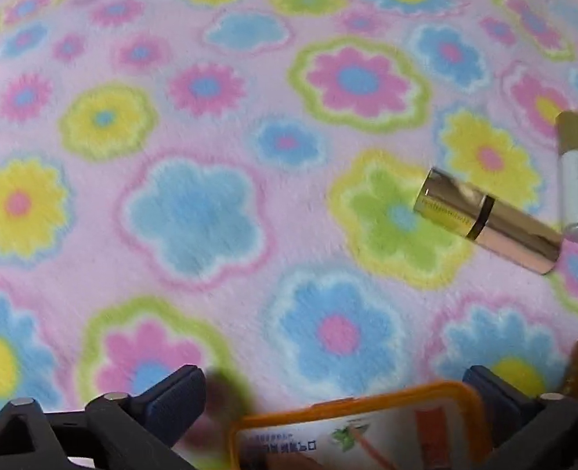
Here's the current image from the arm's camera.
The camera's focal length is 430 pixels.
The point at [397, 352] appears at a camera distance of 16.2 centimeters.
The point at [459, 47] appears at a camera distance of 23.6 centimeters.
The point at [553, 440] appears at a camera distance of 6.6 centimeters.
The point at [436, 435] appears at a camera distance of 10.3 centimeters.
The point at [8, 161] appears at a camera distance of 19.6 centimeters.
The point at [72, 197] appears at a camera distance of 18.7 centimeters.
